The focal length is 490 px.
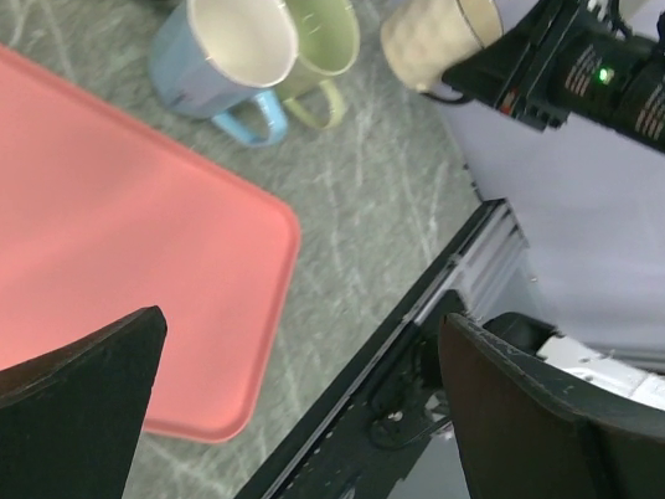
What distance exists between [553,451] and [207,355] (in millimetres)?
364

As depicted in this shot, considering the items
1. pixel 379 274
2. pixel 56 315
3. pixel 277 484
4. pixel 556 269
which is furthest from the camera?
pixel 556 269

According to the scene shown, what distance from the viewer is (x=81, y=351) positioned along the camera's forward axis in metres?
0.102

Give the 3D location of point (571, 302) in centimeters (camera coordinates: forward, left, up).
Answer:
(78.1, -38.2, -8.5)

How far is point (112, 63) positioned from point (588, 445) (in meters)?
0.414

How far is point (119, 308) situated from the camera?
36.3cm

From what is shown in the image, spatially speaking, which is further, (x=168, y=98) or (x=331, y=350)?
(x=331, y=350)

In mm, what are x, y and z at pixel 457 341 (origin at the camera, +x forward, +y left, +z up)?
(129, -33, -24)

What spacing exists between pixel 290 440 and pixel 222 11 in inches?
14.63

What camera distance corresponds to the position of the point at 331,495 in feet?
1.567

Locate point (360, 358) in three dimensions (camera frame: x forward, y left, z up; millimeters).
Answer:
(526, -30, -118)

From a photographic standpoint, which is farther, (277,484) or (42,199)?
(277,484)

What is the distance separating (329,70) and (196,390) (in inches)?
11.81

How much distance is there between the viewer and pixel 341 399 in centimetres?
50.8

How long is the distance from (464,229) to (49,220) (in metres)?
0.509

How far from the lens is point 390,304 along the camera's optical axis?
0.560 metres

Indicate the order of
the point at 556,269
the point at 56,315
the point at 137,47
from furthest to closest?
the point at 556,269, the point at 137,47, the point at 56,315

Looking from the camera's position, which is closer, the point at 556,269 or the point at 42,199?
the point at 42,199

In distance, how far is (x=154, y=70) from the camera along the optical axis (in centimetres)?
36.9

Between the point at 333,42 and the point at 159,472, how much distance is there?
1.293ft

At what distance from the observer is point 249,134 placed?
1.281 feet

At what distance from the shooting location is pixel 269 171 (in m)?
0.468

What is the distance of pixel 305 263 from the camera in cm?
48.6
